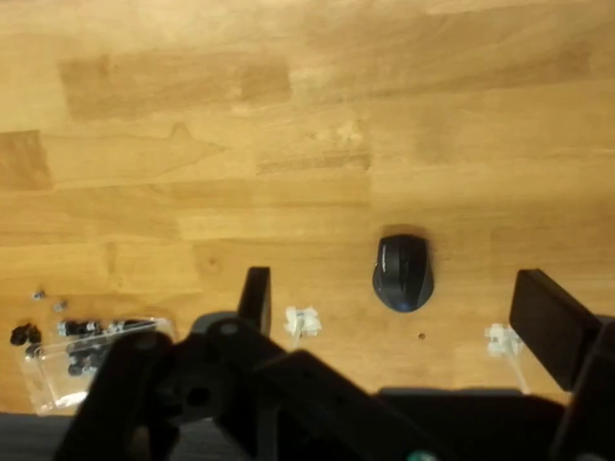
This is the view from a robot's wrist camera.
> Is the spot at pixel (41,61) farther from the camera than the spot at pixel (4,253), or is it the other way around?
the spot at pixel (4,253)
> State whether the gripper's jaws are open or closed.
The gripper's jaws are open.
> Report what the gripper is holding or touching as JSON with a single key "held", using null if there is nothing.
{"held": null}
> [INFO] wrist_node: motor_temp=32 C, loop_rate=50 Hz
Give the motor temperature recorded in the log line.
32 C
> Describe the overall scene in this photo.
A light wooden surface is seen from above, with a black computer mouse resting on it. Dark gripper parts fill the bottom of the view, and two small white cable-clip-like pieces sit on the wood. At the lower left there is a clear plastic container with small black and metallic parts in and around it.
